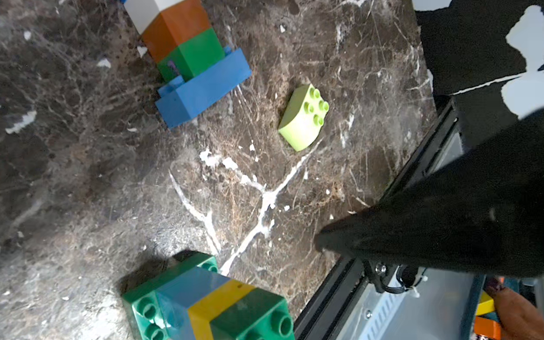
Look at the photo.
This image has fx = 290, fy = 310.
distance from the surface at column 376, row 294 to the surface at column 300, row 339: 14 cm.
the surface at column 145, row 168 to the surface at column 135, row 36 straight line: 8 cm.
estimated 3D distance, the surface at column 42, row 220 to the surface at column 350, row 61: 35 cm.
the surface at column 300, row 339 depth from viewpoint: 29 cm.
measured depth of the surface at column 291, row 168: 29 cm.
